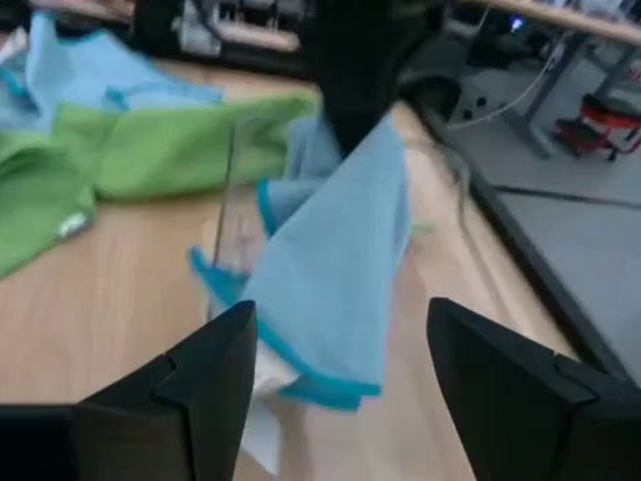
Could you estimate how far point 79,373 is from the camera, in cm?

23.9

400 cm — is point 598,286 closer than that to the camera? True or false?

True

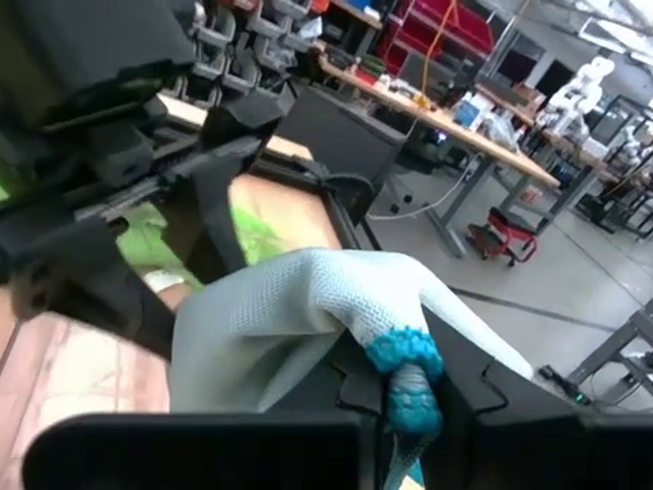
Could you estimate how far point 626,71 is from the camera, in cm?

477.0

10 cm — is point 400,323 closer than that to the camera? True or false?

True

